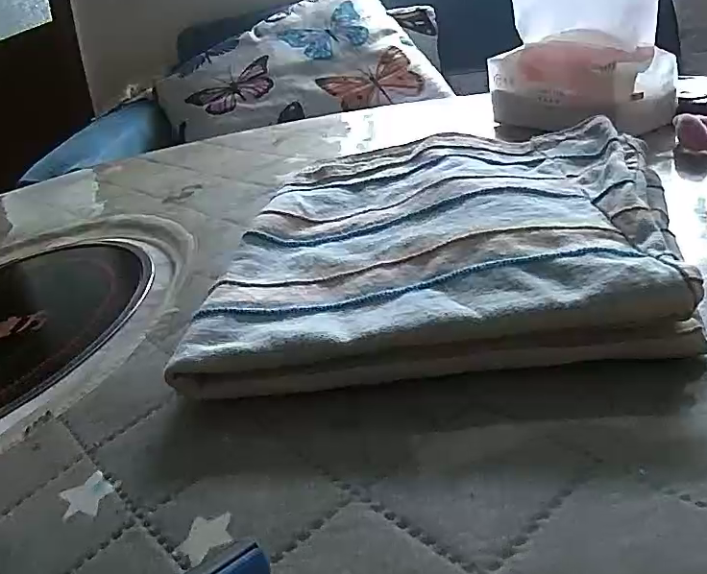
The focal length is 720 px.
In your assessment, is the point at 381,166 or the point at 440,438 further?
the point at 381,166

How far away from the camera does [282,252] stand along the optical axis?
13.50 inches

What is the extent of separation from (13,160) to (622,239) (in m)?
2.58

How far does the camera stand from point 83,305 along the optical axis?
1.326 feet

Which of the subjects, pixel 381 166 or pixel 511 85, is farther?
pixel 511 85

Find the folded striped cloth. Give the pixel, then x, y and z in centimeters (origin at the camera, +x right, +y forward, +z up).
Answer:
[448,264], at (3.7, 27.9, 0.9)

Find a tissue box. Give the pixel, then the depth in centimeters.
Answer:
(583, 87), 47.4 centimeters

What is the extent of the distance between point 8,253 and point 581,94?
0.45 m

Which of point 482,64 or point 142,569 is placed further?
point 482,64

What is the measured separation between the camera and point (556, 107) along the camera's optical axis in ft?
1.63

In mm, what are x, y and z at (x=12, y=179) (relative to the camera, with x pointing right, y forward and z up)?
(-1285, 2446, 423)

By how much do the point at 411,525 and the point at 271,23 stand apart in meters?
1.73

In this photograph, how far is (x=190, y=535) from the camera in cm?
21.2

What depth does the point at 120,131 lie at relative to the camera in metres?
1.59

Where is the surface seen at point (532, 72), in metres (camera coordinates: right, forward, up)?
(0.128, 0.508, 0.163)

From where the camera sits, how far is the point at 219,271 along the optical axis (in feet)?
1.28

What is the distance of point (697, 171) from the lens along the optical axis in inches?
15.92

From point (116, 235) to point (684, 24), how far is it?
1.74 m

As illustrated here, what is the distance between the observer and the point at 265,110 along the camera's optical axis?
1.61 m

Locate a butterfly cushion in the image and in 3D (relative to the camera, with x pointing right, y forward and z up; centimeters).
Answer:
(307,61), at (-12.3, 165.1, 53.5)
